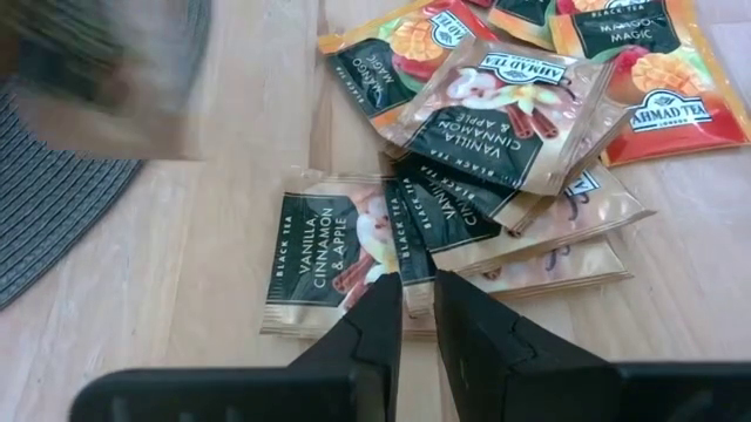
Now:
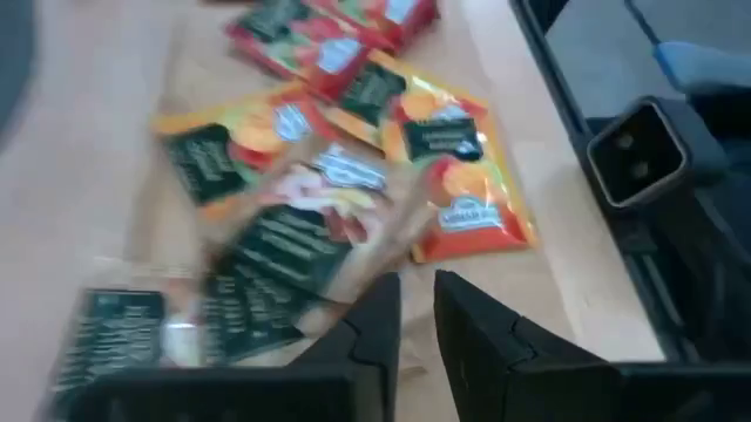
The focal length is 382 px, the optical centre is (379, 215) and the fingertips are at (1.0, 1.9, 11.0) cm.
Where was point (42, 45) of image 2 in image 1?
out of view
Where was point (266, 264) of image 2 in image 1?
[454, 162]
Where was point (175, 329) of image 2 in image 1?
[368, 228]
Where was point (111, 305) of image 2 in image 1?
[307, 207]
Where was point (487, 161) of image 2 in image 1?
[684, 49]
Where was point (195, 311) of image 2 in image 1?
[383, 211]
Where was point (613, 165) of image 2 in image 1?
out of view
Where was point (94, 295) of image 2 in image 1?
[291, 199]
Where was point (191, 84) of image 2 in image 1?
[344, 4]
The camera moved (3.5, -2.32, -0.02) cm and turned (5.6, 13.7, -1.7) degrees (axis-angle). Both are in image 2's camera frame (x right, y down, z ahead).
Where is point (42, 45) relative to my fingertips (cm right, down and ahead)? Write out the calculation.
Same point in image 1: out of view, so can't triangulate
Depth by eye ≈ 18.8 cm
Right of the camera ≈ -16.8 cm
Down from the camera ≈ -8.5 cm
From the fingertips = (right, down, depth) - fingertips = (-16.8, -8.5, 18.8) - (1.0, 1.9, 11.0) = (-17.8, -10.4, 7.8) cm
Between the fingers? no
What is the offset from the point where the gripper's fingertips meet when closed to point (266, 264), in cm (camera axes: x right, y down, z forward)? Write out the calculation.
Same point in image 1: (454, 162)
Lens distortion: small
Corrected for the turn = (454, 162) rotated by (-5.6, -13.7, 1.7) degrees = (362, 201)
Disparity in x = 362 - 266 = 96 px
Pixels from centre = 362 - 379 = -17 px
Depth = (focal length * move right - pixels from centre * move ahead) / disparity = (382 * 3.5 - (-17) * (-0.02)) / 96 = (1337 - 0.34) / 96 = 1336.66 / 96 = 13.9 cm
Right of the camera = (x - centre x) * depth / focal length = (266 - 379) * 13.9 / 382 = -4.1 cm
Down from the camera = (y - centre y) * depth / focal length = (264 - 215) * 13.9 / 382 = 1.8 cm
From the fingertips = (right, down, depth) - fingertips = (-4.1, 1.8, 13.9) - (1.0, 1.9, 11.0) = (-5.1, -0.1, 2.9) cm
Between the fingers? no
